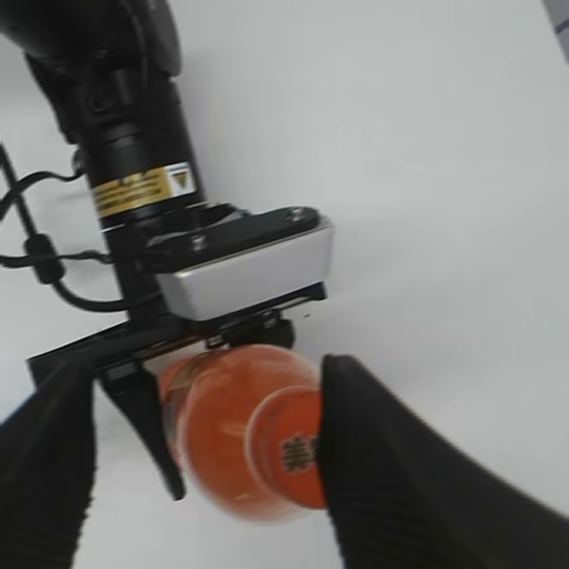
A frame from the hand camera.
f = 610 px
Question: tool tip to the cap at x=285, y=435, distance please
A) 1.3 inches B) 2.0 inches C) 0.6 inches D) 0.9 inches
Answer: A)

